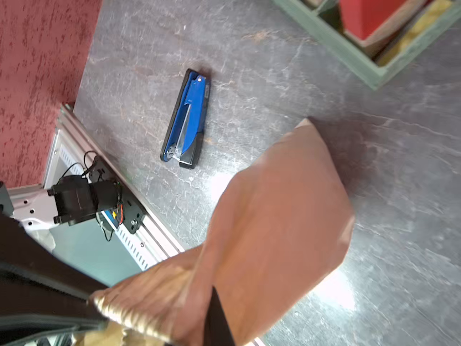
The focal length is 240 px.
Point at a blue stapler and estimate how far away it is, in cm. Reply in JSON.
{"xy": [182, 144], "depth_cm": 41.8}
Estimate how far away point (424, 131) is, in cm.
25.9
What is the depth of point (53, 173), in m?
0.745
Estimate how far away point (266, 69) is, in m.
0.348
